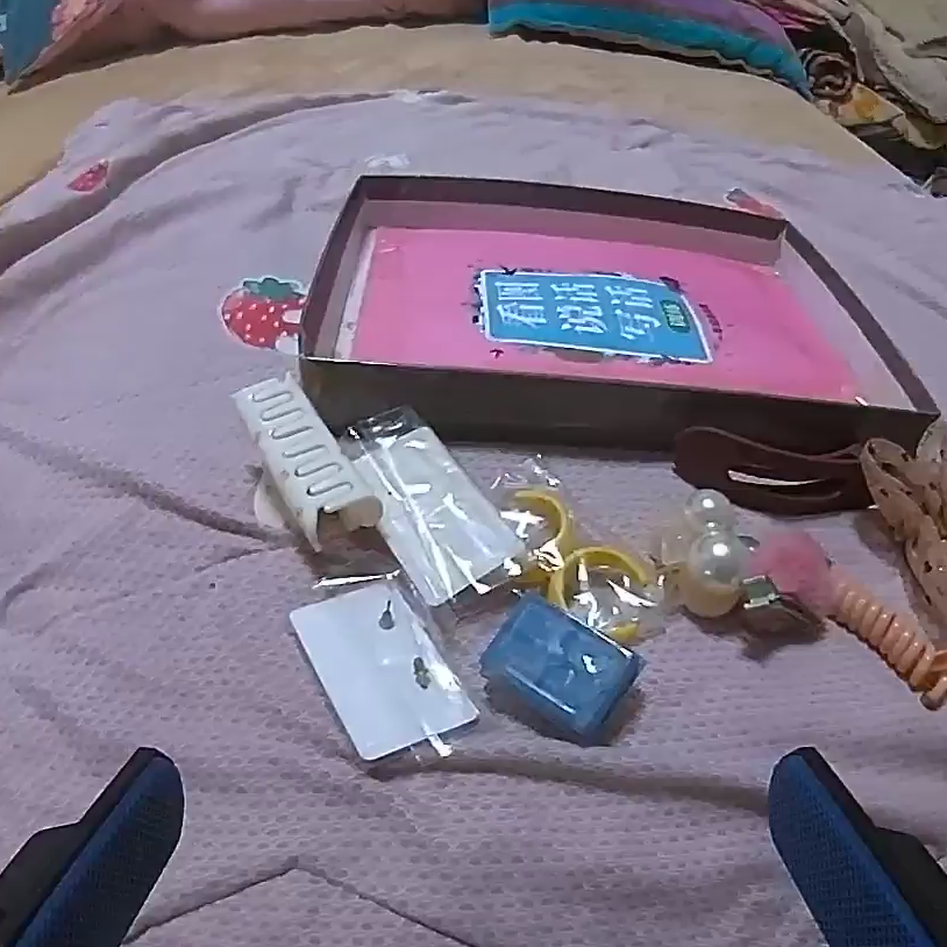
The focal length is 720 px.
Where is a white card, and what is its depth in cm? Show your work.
Pixel: (384, 674)
Edges: (327, 695), (432, 641)
Size in pixels = √((432 - 327)² + (695 - 641)²) = 118 px
True size ≈ 3.9 cm
Depth = focal length × true size / size in pixels = 720 × 3.9 / 118 = 23.8 cm
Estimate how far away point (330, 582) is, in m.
0.252
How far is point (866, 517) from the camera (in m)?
0.295
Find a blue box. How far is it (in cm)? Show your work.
Pixel: (545, 657)
Edges: (496, 632), (616, 706)
Size in pixels = √((616 - 496)² + (706 - 632)²) = 141 px
True size ≈ 4.4 cm
Depth = focal length × true size / size in pixels = 720 × 4.4 / 141 = 22.5 cm
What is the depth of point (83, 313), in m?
0.350
